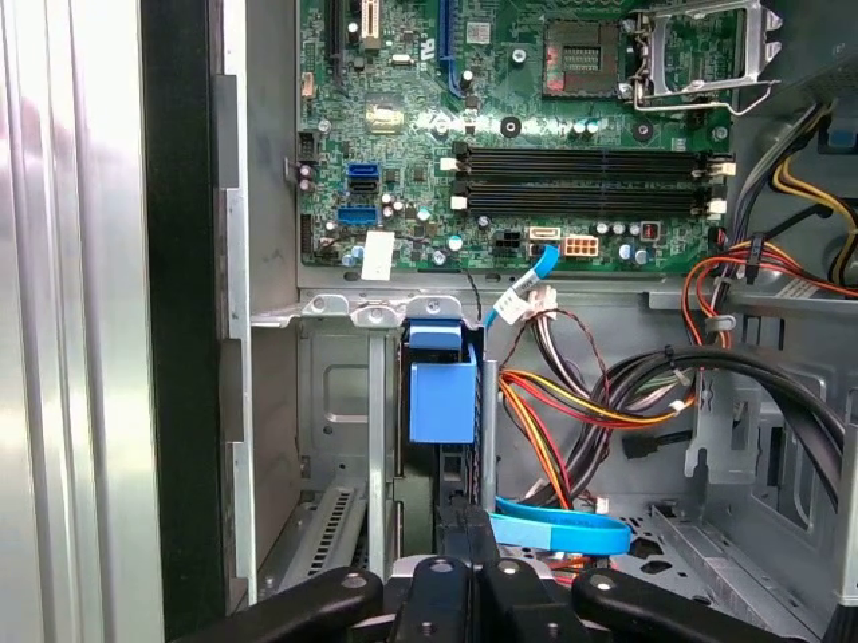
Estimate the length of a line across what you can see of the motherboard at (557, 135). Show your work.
Real size ≈ 24.1 cm
Opposite edges: (299, 134), (728, 137)
Size in the image = √((728 − 299)² + (137 − 134)²) = 429 px
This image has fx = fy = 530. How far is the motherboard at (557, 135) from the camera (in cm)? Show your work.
Depth = focal length × real size ÷ size in the image = 530 × 24.1 ÷ 429 = 29.8 cm
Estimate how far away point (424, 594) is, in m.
0.10
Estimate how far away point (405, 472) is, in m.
0.18
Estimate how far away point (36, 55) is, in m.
0.31
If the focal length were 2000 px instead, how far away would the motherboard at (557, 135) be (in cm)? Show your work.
Depth = focal length × real size ÷ size in the image = 2000 × 24.1 ÷ 429 = 112.4 cm
